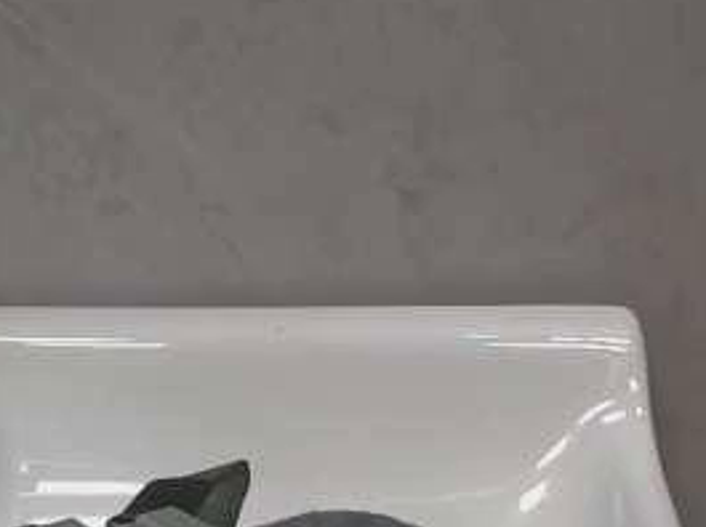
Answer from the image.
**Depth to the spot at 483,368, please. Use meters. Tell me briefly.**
0.354 metres.

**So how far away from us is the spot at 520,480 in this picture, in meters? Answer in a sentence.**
The spot at 520,480 sits about 0.359 metres away.

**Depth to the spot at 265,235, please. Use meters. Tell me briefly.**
Looks like 0.367 metres.

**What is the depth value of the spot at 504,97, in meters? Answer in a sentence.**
Its depth is about 0.340 metres.

